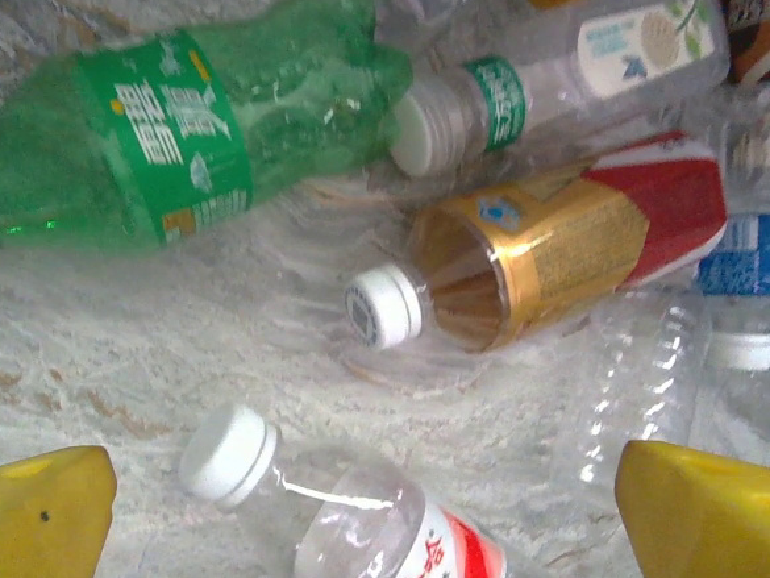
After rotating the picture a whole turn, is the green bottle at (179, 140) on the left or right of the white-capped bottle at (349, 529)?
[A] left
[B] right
A
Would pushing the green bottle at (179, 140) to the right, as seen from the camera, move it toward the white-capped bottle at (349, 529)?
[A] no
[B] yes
B
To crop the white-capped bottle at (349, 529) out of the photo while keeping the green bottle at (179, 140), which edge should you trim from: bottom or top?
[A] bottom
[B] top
A
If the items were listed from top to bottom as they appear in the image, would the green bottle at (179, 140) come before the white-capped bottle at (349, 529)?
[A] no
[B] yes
B
